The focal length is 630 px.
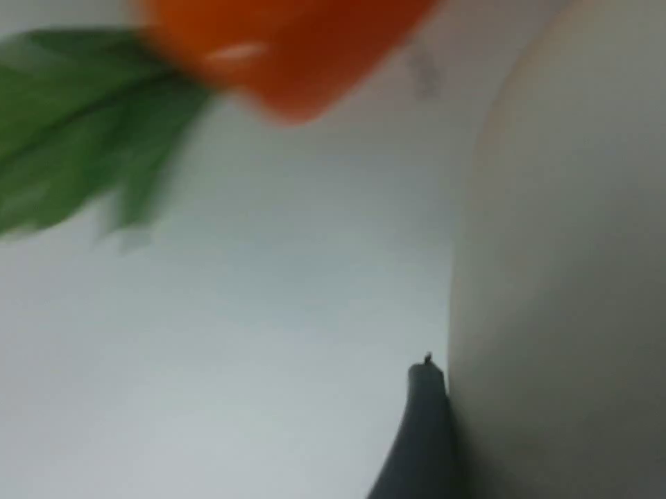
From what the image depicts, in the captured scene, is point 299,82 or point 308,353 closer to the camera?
point 299,82

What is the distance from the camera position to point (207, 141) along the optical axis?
16.5 cm

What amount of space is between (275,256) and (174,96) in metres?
0.048

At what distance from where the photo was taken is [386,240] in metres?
0.162

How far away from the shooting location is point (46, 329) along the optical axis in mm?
206

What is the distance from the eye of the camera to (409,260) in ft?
0.531

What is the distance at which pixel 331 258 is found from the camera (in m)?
0.168

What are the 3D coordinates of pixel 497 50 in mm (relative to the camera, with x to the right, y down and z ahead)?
(35, -43, 136)

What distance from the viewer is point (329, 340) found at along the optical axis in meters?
0.178

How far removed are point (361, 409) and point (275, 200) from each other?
0.218 feet

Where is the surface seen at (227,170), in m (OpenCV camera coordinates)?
(-0.028, -0.021, 0.166)

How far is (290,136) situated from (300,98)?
0.040 meters

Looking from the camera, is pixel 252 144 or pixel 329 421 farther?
pixel 329 421

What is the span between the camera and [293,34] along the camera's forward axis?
113 millimetres

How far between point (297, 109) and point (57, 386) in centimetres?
14.7

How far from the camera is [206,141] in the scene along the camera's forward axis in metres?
0.165

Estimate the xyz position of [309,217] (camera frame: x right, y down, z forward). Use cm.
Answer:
(-0.6, -0.8, 16.5)

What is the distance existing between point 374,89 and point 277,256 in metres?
0.052

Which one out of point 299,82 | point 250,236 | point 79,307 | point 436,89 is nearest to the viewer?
point 299,82

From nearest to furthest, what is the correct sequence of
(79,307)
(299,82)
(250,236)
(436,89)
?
(299,82)
(436,89)
(250,236)
(79,307)

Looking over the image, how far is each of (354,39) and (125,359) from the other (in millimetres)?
134

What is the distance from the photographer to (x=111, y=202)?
0.592 ft

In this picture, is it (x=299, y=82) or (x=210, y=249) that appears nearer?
(x=299, y=82)
